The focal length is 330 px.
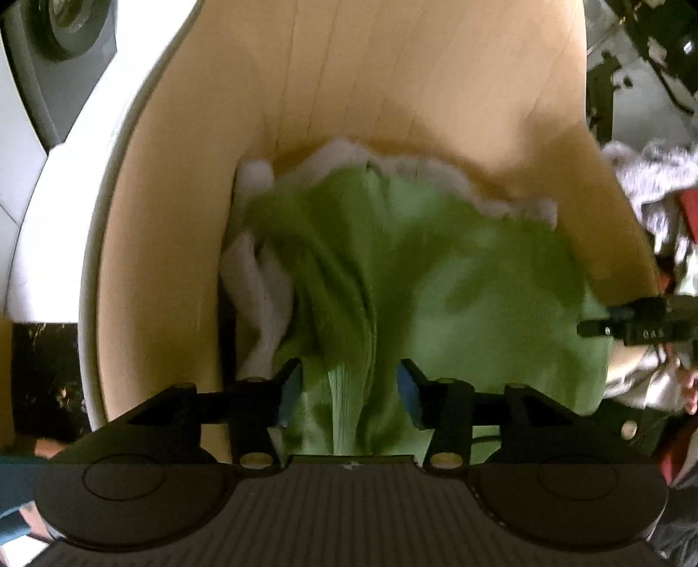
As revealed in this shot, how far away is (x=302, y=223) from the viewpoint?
0.218m

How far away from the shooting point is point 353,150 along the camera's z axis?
300mm

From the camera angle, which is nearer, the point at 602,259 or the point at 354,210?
the point at 354,210

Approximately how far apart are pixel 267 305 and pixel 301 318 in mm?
23

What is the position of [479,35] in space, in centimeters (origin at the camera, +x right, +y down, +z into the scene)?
(15.1, -29.5, 27.1)

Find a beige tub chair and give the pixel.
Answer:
(165,217)

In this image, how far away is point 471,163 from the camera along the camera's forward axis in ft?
1.378

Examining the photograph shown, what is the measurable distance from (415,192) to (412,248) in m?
0.053

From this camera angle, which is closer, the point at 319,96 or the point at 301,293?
the point at 301,293

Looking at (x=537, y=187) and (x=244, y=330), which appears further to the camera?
(x=537, y=187)

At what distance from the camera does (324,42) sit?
0.249m

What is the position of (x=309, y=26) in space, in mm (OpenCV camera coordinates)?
(-38, -240, 226)

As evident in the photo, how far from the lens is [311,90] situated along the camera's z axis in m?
0.284

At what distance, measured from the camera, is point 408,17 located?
0.248m

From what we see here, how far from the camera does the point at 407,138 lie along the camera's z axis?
385mm

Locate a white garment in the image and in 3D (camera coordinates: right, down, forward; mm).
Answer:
[258,287], at (-58, 1, 196)

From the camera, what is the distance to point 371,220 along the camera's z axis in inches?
9.23

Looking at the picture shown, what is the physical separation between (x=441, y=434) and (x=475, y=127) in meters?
0.429

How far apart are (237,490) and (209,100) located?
0.652 feet

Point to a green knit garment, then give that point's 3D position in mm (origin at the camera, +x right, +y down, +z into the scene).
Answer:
(436, 271), at (64, -11, 236)
